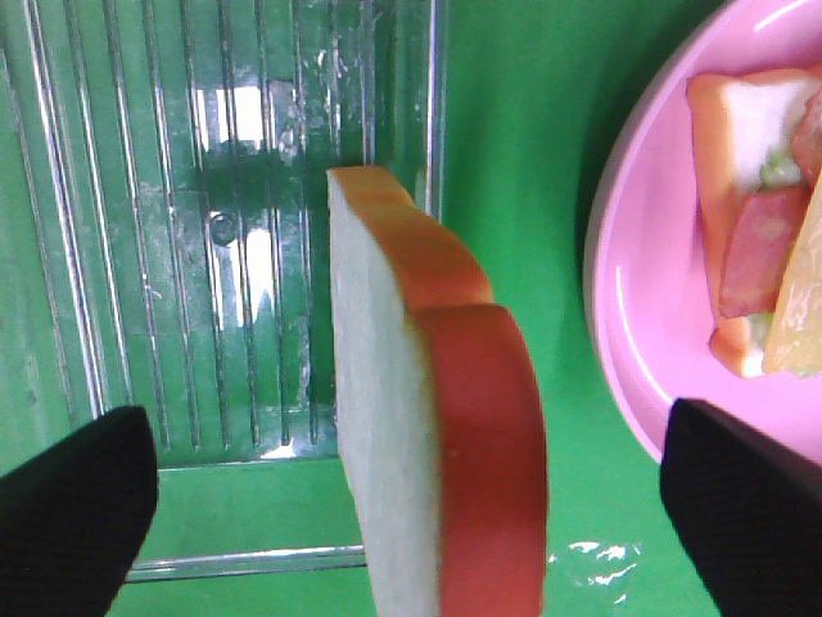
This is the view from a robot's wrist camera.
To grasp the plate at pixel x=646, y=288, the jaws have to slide right.
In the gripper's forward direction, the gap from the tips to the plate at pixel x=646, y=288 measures 11.5 cm.
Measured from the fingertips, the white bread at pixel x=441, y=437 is 2.4 cm away.
